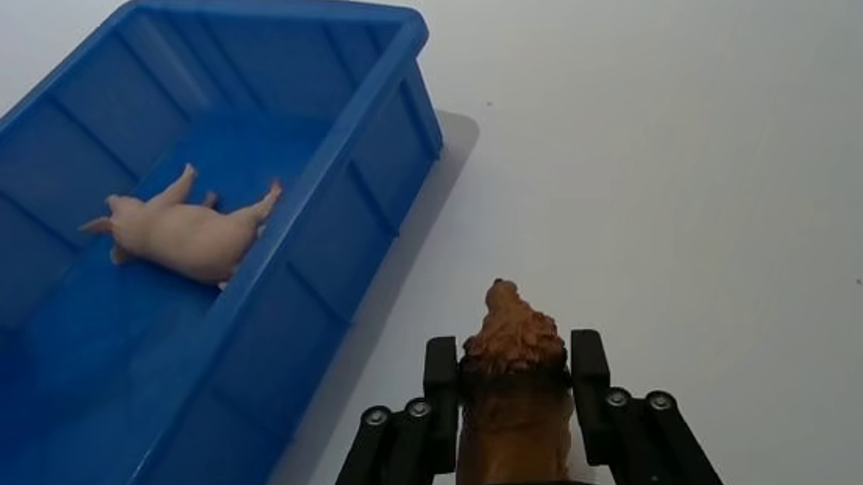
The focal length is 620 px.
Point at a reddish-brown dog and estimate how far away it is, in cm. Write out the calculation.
Location: (511, 396)
Endpoints: (464, 383), (569, 387)
Size in pixels = sqrt((569 - 464)^2 + (387 - 383)^2) = 105 px
True size: about 2.7 cm
Distance = focal length * true size / size in pixels = 620 * 2.7 / 105 = 15.9 cm
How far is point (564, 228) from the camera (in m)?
0.27
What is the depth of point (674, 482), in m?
0.13
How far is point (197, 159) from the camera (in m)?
0.33
